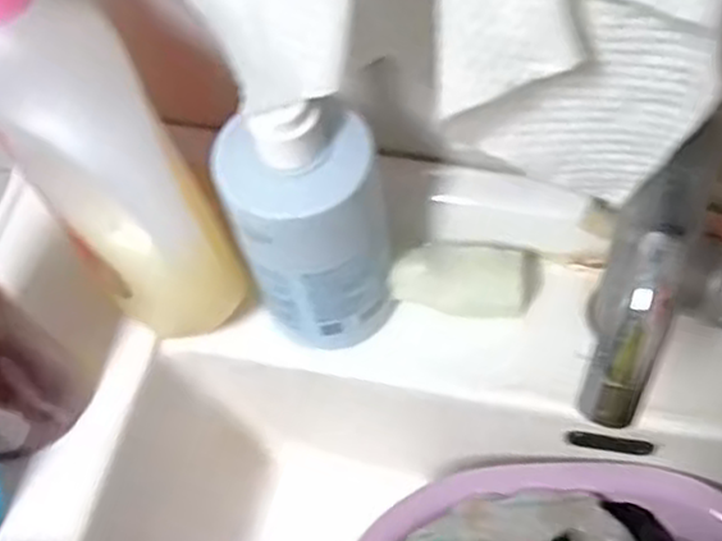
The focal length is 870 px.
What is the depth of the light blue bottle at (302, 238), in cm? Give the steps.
Endpoints: (283, 108), (330, 349)
Actual span ~ 12.3 cm
Apparent span = sqrt((330 - 283)**2 + (349 - 108)**2) = 246 px
Depth = focal length * actual span / apparent span = 870 * 12.3 / 246 = 43.5 cm
